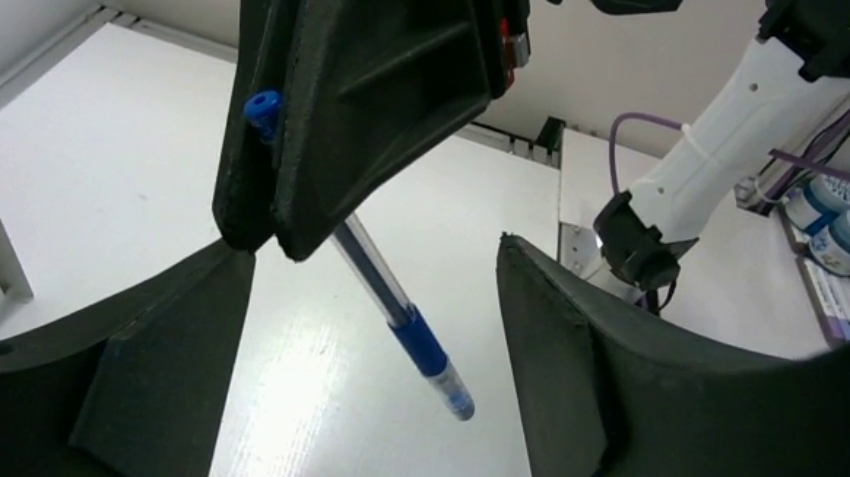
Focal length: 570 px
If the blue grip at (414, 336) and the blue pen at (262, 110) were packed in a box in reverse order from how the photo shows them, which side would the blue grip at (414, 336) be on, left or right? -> left
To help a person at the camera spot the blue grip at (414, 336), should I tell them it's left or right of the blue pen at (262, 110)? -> right
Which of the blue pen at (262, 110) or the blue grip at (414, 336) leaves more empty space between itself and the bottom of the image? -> the blue pen
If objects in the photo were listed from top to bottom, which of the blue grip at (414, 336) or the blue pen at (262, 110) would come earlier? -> the blue pen
